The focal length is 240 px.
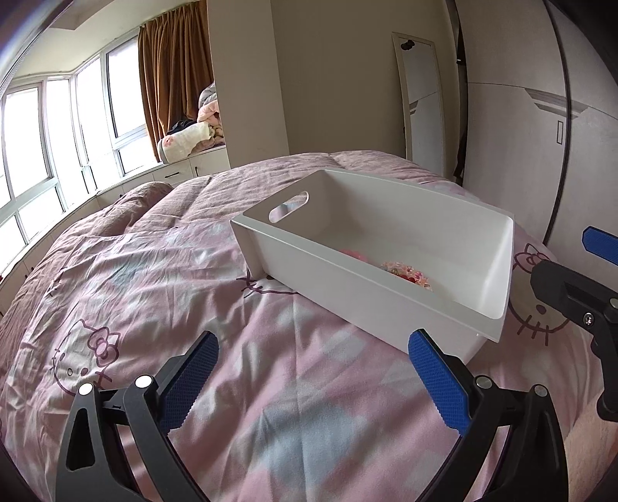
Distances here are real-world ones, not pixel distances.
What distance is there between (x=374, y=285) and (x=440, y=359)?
3.76 inches

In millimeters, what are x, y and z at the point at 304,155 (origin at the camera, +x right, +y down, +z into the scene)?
(-30, -451, 886)

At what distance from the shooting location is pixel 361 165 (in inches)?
27.18

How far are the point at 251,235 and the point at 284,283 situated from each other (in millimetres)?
76

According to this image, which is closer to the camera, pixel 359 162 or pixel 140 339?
pixel 140 339

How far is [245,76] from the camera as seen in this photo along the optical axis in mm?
1003

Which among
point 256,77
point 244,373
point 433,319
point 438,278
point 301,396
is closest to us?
point 433,319

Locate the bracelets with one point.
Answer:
(406, 270)

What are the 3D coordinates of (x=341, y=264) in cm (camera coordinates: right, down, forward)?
(2.3, -0.2, 18.0)

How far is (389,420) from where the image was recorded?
0.161 m

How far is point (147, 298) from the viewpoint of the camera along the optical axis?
0.958 ft

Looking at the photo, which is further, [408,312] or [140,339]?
[140,339]

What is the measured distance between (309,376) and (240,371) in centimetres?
7.6

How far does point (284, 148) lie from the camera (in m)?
1.319

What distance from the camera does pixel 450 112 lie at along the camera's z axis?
132.1 cm

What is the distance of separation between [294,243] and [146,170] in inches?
79.94

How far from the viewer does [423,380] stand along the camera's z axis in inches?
3.59

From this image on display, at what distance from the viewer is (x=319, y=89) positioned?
1.184m
